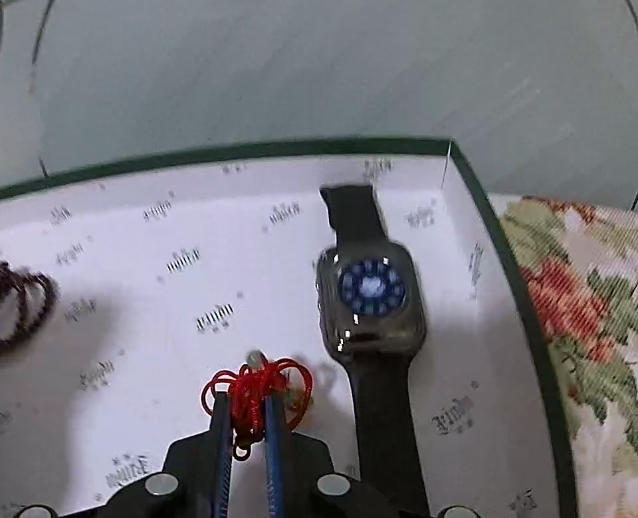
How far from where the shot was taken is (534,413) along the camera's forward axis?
119mm

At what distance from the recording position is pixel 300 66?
0.224m

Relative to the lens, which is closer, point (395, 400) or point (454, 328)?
point (395, 400)

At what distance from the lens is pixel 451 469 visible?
125mm

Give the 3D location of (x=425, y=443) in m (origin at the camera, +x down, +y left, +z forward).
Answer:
(0.064, -0.040, 0.133)

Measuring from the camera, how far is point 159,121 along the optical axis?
0.248 meters

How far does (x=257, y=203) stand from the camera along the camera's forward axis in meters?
0.223

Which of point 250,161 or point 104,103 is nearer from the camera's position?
point 250,161

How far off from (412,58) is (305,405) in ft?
0.648

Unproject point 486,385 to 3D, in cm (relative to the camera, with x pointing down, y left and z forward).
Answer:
(4.7, -6.8, 14.7)

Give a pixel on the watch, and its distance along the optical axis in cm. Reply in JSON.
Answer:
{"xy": [373, 299], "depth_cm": 15.0}

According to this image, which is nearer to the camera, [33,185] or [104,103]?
[33,185]

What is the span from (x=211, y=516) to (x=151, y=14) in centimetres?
24.5

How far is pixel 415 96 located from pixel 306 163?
8.8cm

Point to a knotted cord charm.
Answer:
(256, 392)

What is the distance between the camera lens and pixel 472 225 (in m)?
0.182

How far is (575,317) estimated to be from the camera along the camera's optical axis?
0.171m

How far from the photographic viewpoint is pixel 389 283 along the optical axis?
15.4 centimetres

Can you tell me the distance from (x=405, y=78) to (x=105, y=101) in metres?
0.193
